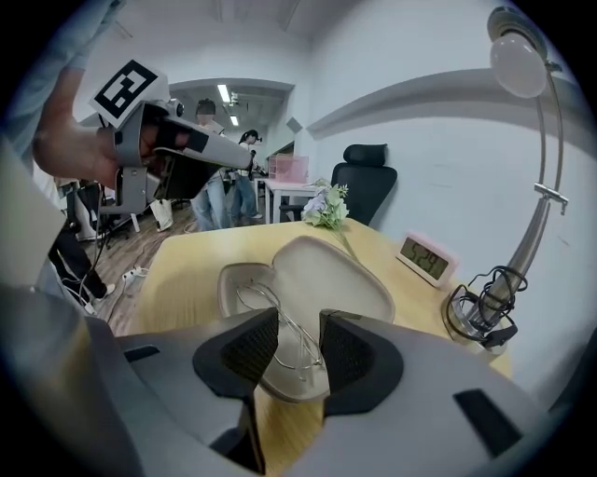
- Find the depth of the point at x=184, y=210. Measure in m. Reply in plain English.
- Measured from the camera, the point at x=184, y=210 is 2.541 m away.
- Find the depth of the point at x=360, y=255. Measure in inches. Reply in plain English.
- The camera sees the point at x=360, y=255 at a depth of 11.4 in.
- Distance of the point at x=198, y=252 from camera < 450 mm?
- yes
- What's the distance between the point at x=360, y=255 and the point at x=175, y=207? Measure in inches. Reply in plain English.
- The 3D distance between the point at x=360, y=255 and the point at x=175, y=207 comes to 153.9 in.
